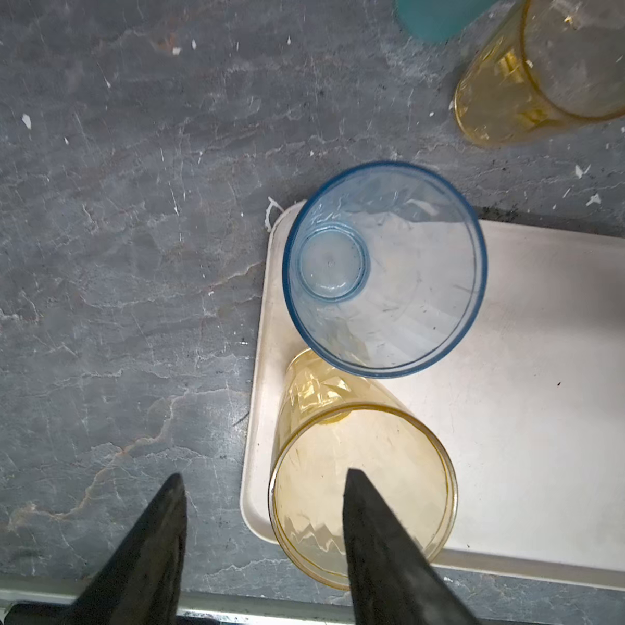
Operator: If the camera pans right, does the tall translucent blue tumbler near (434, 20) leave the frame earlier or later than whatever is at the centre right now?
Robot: Later.
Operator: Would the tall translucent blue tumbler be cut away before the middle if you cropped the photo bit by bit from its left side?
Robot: No.
